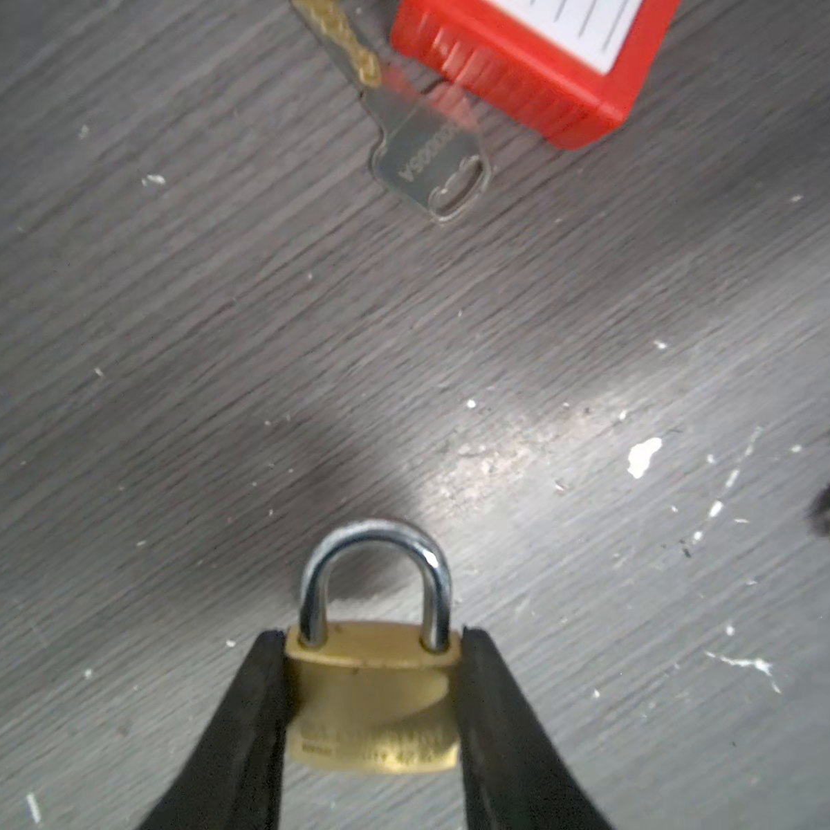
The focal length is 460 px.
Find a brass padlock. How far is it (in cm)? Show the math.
Position in the image: (368, 672)
Edges: (286, 646), (460, 646)
Apparent span = 460 − 286 = 174 px
Physical span ≈ 3.3 cm
Distance = focal length × physical span / apparent span = 460 × 3.3 / 174 = 8.7 cm
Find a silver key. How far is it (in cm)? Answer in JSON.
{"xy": [428, 157], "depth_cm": 9.9}
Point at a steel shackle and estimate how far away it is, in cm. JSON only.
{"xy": [386, 531], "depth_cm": 8.4}
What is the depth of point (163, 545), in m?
0.11
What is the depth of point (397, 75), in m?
0.10
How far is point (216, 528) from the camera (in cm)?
11.3
